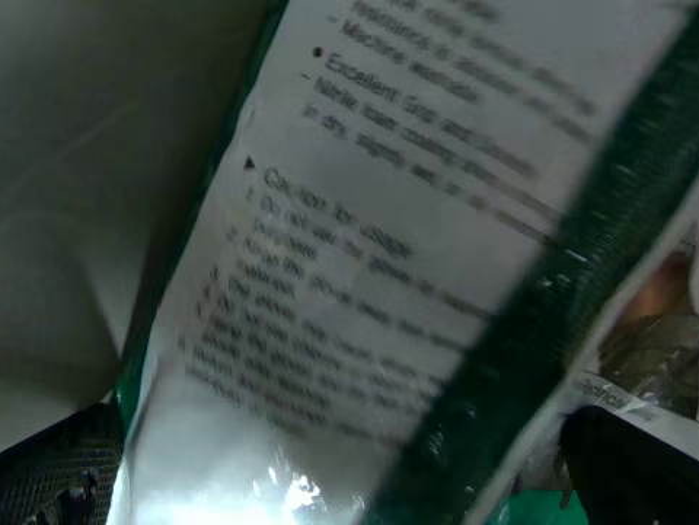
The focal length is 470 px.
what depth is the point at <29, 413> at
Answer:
approximately 3.8 inches
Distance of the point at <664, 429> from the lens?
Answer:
approximately 4.0 inches
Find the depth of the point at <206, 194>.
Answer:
approximately 3.6 inches
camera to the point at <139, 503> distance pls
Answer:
approximately 3.8 inches
